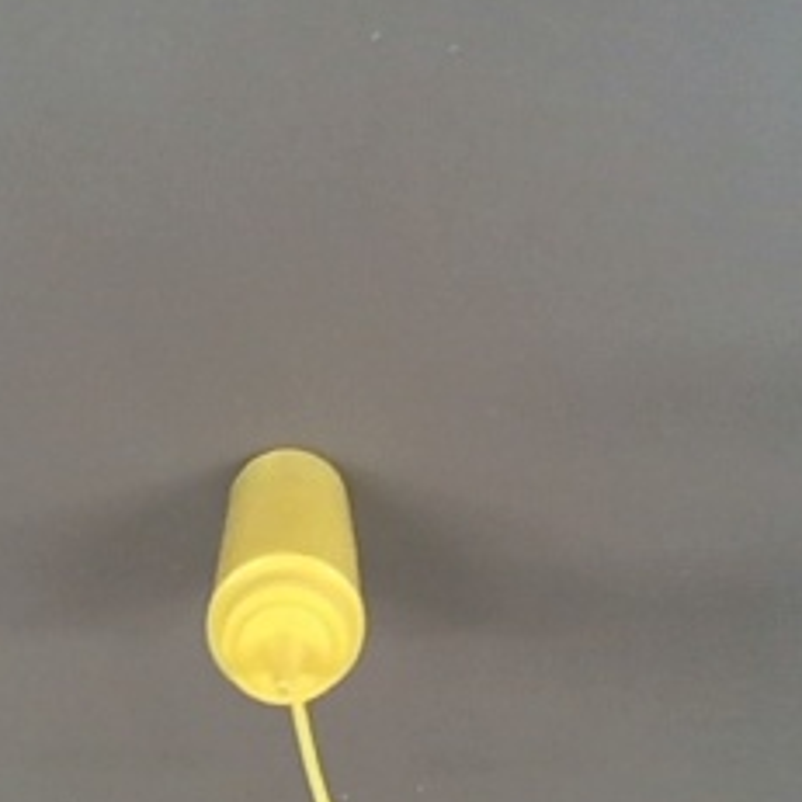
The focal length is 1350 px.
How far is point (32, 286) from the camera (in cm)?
51.9
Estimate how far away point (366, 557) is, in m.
0.546
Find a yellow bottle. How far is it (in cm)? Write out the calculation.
Position in the image: (289, 623)
Endpoints: (216, 657), (355, 657)
Apparent span = 355 - 216 = 139 px
Real span ≈ 4.1 cm
Distance = focal length × real span / apparent span = 1350 × 4.1 / 139 = 39.8 cm
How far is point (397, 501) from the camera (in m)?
0.539
